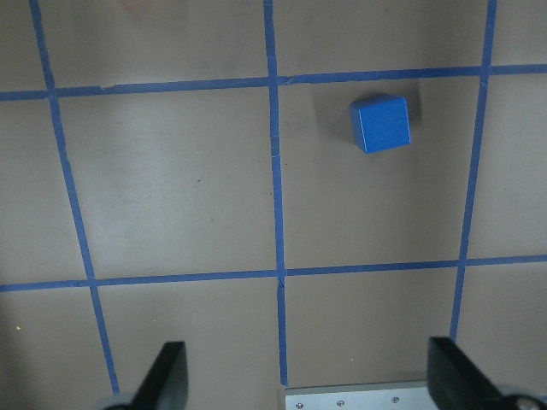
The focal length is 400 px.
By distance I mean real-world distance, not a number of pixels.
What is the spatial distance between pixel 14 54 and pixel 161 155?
0.185 meters

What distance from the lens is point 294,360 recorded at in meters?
0.563

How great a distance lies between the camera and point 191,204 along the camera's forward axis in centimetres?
48.4

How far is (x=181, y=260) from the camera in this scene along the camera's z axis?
508 millimetres

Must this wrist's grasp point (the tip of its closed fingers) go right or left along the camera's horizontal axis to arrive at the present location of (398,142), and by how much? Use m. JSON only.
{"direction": "right", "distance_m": 0.117}

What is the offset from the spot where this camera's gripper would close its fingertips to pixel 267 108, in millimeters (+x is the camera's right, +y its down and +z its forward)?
(-20, -167, 290)

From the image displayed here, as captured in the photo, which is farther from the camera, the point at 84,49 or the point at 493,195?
the point at 493,195

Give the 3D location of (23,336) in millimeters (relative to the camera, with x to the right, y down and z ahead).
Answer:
(-344, 180, 540)

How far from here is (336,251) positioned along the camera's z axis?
510 mm

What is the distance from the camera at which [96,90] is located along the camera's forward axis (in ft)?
1.440

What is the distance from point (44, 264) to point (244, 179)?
28.1 centimetres

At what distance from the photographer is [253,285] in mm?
523

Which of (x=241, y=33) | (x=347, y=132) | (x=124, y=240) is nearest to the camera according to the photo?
(x=241, y=33)

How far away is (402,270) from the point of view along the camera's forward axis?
0.521 m

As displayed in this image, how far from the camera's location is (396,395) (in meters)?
0.576

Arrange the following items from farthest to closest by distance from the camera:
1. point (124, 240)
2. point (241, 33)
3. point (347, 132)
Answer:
point (124, 240), point (347, 132), point (241, 33)

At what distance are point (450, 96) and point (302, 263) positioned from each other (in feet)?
0.868

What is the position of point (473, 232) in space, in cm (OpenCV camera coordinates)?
(25.3, 3.5, 50.6)

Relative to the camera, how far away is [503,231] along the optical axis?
506mm

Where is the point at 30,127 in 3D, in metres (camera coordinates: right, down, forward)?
(-0.278, -0.088, 0.450)

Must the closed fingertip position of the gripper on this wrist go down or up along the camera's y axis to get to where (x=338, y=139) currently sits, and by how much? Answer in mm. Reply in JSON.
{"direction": "up", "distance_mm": 134}

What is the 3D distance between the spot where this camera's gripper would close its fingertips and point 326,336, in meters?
0.415

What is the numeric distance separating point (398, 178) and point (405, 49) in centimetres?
14.5

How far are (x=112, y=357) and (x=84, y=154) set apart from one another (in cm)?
28.8

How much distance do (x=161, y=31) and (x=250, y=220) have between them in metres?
0.235

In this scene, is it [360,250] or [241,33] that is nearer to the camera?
[241,33]

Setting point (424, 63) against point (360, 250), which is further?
point (360, 250)
